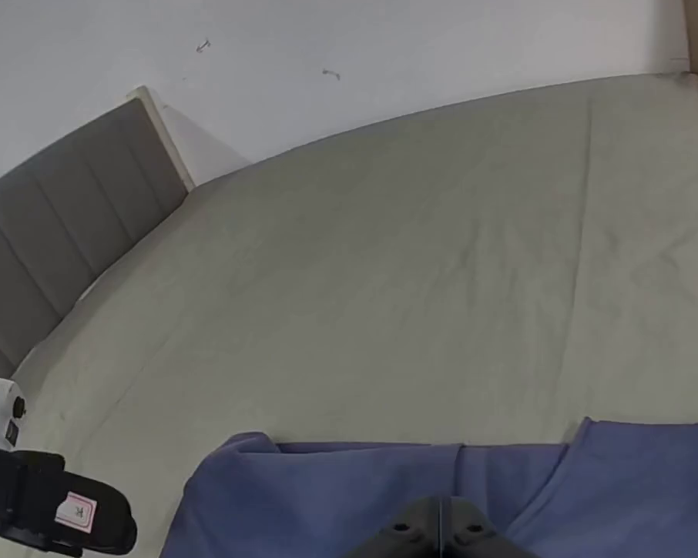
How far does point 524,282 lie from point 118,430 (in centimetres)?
45.1

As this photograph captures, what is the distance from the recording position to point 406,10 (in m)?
0.956

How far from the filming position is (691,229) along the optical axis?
33.5 cm

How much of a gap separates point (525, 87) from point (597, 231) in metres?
0.758

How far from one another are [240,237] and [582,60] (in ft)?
2.923

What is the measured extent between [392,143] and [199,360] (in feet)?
2.010

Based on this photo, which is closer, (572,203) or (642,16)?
(572,203)

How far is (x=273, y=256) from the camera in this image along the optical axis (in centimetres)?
62.7

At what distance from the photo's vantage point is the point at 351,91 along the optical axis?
3.667 feet

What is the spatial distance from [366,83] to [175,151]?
25.79 inches

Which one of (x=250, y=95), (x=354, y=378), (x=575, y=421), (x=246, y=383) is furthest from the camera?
(x=250, y=95)

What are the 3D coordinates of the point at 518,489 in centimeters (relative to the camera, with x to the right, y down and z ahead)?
(9.2, 11.8, 21.3)

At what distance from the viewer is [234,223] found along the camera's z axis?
84.6 cm

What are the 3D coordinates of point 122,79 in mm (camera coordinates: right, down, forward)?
(-761, -651, 1252)

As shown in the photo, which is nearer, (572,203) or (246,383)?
(246,383)

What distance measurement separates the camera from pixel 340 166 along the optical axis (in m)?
0.881

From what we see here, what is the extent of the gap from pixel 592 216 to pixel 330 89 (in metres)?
0.901

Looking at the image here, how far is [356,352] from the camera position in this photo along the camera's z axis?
382 millimetres

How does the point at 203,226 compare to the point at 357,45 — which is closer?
the point at 203,226

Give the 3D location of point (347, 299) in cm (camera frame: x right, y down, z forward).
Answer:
(-0.1, 2.1, 45.5)

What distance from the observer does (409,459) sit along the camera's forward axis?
257 mm

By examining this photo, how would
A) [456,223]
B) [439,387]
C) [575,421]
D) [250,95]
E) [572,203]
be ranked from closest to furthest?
[575,421]
[439,387]
[572,203]
[456,223]
[250,95]

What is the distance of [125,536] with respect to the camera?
18.0 centimetres
